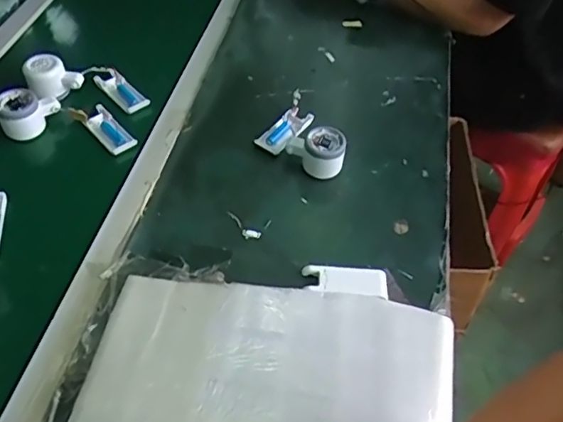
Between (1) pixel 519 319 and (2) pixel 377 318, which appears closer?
(2) pixel 377 318

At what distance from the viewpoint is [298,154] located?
77.4 centimetres

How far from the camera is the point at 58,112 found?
31.62 inches

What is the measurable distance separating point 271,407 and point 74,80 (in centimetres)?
57.2

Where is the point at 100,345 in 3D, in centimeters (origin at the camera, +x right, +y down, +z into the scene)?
(-19.6, 14.6, 59.4)

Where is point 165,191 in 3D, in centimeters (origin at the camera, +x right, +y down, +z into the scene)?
(-15.7, -2.7, 74.5)

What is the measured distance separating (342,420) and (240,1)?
2.486 ft

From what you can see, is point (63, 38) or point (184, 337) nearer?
point (184, 337)

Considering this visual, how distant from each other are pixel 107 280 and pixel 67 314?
0.059m

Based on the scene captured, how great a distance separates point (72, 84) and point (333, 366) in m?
0.576

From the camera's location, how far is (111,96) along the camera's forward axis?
849 mm

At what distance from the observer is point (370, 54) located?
3.019ft

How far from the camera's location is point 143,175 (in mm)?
753

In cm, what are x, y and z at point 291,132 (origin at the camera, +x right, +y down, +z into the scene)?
(1.4, -11.5, 80.2)

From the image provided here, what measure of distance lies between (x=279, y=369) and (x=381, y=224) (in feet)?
0.833

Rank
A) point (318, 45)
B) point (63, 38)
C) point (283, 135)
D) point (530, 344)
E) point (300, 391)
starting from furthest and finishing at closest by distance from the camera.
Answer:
point (63, 38)
point (530, 344)
point (318, 45)
point (283, 135)
point (300, 391)

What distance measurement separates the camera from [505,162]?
4.252 feet

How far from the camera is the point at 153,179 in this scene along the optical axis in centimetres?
75.1

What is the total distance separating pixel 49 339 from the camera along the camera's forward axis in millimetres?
596

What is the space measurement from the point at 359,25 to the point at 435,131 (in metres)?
0.286

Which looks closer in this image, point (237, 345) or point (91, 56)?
point (237, 345)

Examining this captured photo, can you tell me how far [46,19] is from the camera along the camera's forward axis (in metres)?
1.664

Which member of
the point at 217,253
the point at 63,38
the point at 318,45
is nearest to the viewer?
the point at 217,253
